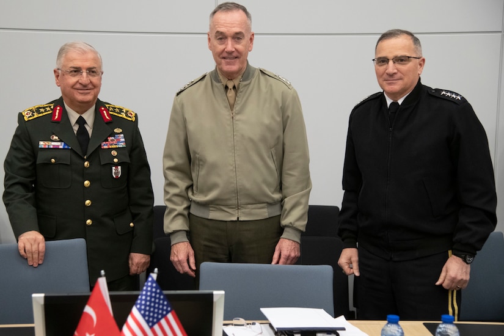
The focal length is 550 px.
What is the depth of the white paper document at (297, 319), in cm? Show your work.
Opposite edges: (260, 308), (345, 329)
Real size ≈ 28.8 cm
Size in the image = √((345 − 260)² + (329 − 308)²) = 88 px
Distance = focal length × real size ÷ size in the image = 550 × 28.8 ÷ 88 = 180.0 cm
